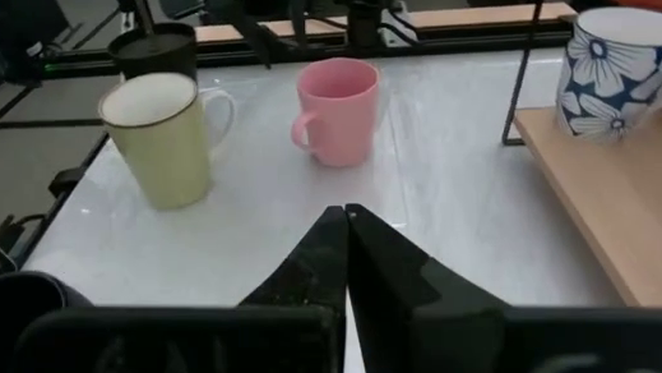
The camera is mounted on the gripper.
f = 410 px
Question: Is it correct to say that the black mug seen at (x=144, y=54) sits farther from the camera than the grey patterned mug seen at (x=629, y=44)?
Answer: yes

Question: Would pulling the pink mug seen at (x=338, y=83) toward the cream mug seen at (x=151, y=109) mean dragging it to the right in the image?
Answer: no

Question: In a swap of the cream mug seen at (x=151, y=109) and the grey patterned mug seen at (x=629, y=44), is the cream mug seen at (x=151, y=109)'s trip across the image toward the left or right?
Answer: right

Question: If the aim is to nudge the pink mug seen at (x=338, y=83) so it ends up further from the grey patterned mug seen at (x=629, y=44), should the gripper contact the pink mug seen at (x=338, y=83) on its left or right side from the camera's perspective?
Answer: right

